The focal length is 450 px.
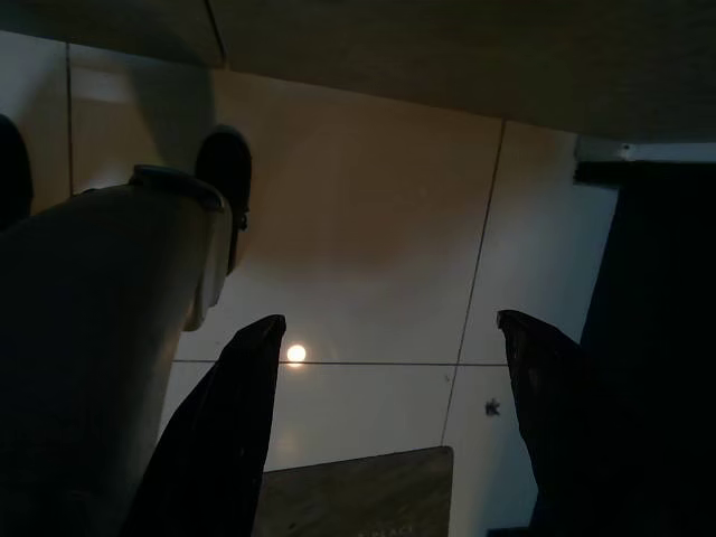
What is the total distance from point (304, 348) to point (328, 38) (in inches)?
17.18

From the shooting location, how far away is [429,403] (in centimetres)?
72.7

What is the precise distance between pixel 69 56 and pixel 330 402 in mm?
553

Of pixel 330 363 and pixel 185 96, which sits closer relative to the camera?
pixel 185 96

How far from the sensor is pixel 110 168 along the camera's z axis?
0.527m

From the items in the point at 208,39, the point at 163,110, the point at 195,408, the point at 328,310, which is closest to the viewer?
the point at 195,408

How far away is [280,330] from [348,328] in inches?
22.17

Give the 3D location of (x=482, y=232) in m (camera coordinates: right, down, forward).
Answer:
(0.185, -0.043, 0.672)

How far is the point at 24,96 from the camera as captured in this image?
1.624ft

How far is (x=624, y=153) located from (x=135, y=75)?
619 millimetres

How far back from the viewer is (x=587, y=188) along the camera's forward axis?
0.694 metres

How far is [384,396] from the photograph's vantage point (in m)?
0.706

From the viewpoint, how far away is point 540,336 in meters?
0.095

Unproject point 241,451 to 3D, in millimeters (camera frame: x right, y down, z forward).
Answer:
(-20, 33, 77)

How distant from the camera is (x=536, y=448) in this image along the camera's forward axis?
90mm

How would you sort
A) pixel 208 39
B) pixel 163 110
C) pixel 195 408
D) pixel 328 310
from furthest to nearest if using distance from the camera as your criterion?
pixel 328 310
pixel 163 110
pixel 208 39
pixel 195 408

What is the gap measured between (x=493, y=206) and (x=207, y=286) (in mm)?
506

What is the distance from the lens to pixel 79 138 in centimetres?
51.4

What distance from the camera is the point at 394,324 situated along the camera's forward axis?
2.232 feet

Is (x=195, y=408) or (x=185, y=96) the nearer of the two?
(x=195, y=408)

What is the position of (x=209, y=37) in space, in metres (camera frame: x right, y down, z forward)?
(-0.124, -0.187, 0.376)

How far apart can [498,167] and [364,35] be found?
38.9 cm
